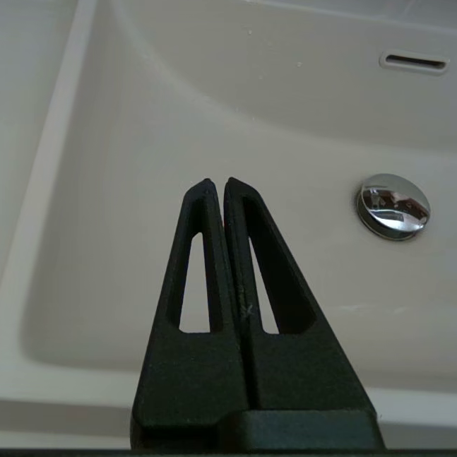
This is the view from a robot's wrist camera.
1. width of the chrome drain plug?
That'd be about 69 millimetres.
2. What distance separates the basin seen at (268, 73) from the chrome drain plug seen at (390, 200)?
About 171 millimetres.
